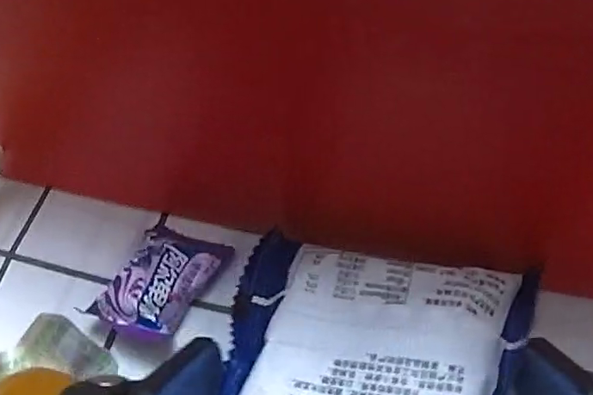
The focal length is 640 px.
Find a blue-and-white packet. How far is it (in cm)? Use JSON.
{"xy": [379, 375], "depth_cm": 13.7}
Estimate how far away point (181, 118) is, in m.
0.151
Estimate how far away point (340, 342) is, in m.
0.143
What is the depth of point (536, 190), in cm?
14.1
